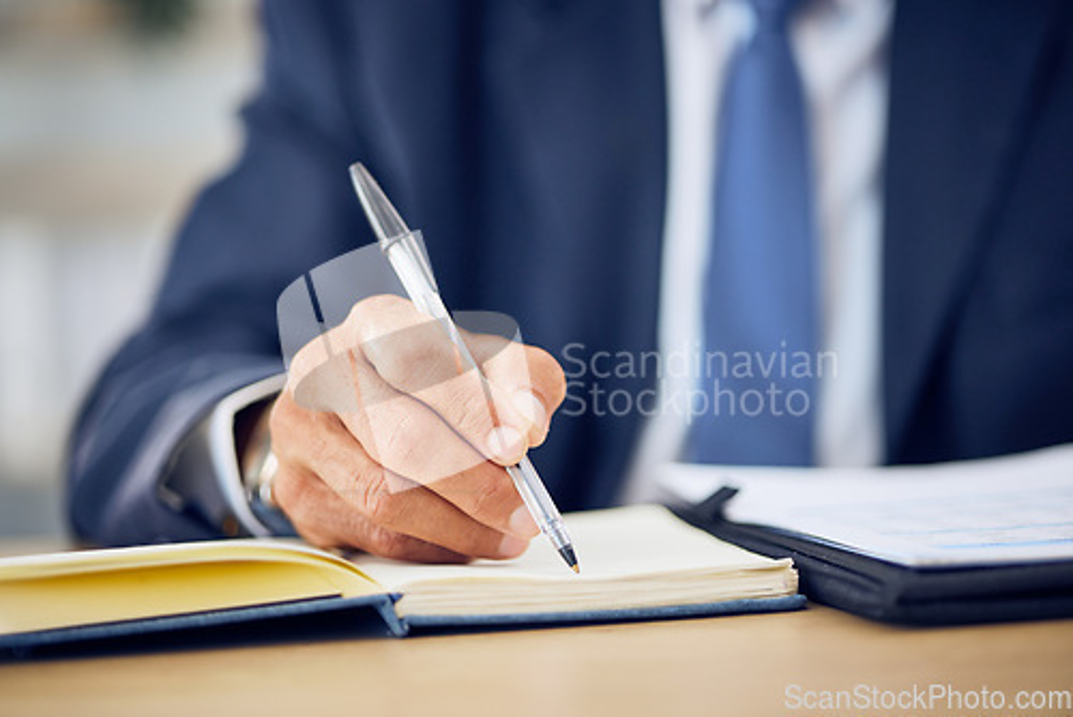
> Does the point at 503,608 lie beyond 20 cm of the camera? (yes/no)
Yes.
> Give the depth of the silver pen relative to the camera.
The camera's distance to the silver pen comes out to 42.7 cm.
> At what distance from the camera does the point at 346,303 appear?
Along the camera's viewing axis, the point at 346,303 is 42.8 cm out.
> I need the actual distance from the point at 503,608 to the silver pen at pixel 436,310, not the on-screen one.
Between the point at 503,608 and the silver pen at pixel 436,310, the distance is 9.1 cm.
> Please determine how far apart the point at 303,445 and the point at 441,550 are.
The Euclidean distance from the point at 303,445 to the point at 441,550 measures 5.6 cm.
> Where along the depth axis is the point at 303,445, counting from the camera?
From the viewpoint of this photo, the point at 303,445 is 45.8 cm away.
> How far from the camera would you say the point at 441,550 is?
The camera is separated from the point at 441,550 by 45.4 cm.
